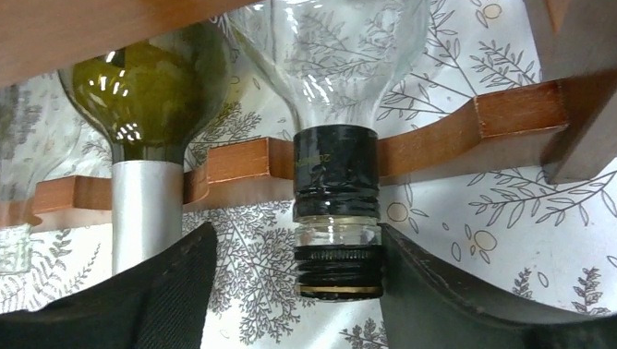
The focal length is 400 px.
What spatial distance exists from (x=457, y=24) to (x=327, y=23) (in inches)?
3.46

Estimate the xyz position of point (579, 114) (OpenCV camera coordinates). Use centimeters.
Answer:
(6.9, -1.5, 10.4)

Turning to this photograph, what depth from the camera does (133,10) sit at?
65mm

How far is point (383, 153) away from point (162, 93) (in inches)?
3.61

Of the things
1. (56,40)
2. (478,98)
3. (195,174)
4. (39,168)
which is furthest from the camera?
(39,168)

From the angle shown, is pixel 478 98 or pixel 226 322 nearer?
pixel 478 98

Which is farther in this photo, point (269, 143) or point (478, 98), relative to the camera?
point (269, 143)

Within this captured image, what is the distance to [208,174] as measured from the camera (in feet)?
0.49

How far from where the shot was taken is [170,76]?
162mm

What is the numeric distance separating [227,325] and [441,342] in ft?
0.39

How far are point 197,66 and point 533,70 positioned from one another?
13.7cm

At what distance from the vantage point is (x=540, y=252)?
0.464 ft

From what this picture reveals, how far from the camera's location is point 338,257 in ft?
0.39

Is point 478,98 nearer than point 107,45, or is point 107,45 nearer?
point 107,45

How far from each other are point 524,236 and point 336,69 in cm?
9.1

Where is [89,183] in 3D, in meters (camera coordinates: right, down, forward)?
(-0.099, 0.004, 0.177)

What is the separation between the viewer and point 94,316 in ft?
0.21

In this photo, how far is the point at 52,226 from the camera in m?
0.21

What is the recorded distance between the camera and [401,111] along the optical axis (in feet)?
0.58

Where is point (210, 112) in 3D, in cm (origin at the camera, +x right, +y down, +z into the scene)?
(-4.4, -2.8, 17.7)

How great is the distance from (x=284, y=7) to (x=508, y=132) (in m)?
0.07

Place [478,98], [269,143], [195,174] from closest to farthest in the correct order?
[478,98], [269,143], [195,174]

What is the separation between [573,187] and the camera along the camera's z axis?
14.4cm
